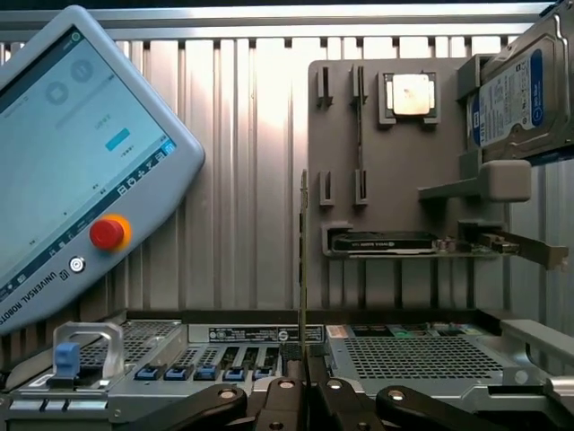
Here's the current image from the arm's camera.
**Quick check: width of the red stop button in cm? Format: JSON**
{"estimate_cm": 3.1}

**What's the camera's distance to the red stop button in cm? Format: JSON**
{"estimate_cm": 33.4}

